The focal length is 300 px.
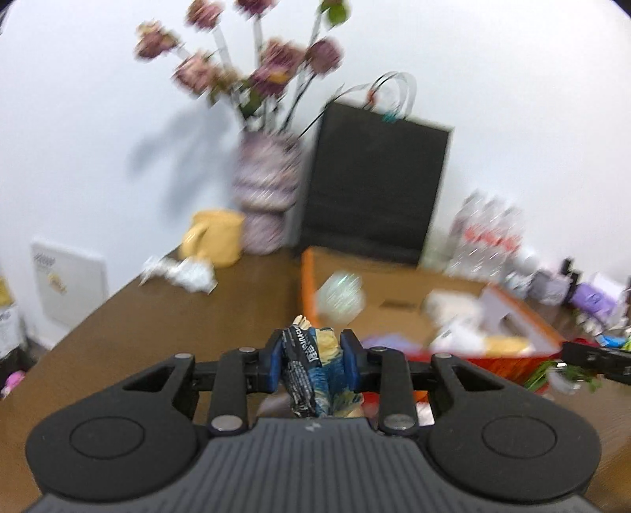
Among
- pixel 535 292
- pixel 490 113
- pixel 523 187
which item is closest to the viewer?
pixel 490 113

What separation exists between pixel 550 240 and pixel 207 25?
1003mm

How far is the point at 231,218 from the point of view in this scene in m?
0.526

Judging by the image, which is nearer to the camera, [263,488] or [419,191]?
[263,488]

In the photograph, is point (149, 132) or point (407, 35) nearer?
point (407, 35)

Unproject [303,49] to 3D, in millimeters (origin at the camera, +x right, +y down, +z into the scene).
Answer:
(-18, -352, 387)

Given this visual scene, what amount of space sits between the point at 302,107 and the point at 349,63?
15.2 centimetres

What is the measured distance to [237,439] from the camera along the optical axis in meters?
0.053

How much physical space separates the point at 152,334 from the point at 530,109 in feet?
3.088

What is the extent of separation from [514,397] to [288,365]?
0.091 m

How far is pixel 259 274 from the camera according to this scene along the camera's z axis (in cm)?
49.2

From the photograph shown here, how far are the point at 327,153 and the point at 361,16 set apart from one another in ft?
1.256

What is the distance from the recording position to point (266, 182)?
0.524 metres

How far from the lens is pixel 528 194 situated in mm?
629

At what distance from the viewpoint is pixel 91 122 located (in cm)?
58.5

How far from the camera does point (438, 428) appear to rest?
0.055 metres

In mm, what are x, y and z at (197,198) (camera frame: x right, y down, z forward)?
(-284, -161, 663)

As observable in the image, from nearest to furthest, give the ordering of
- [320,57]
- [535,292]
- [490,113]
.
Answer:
[320,57] → [490,113] → [535,292]

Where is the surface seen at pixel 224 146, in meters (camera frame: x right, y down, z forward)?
(-0.208, -0.274, 0.623)

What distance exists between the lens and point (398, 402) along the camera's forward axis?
0.222 ft

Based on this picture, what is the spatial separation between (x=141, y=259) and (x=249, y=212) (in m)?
0.396

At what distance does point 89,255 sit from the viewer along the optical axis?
71.6cm
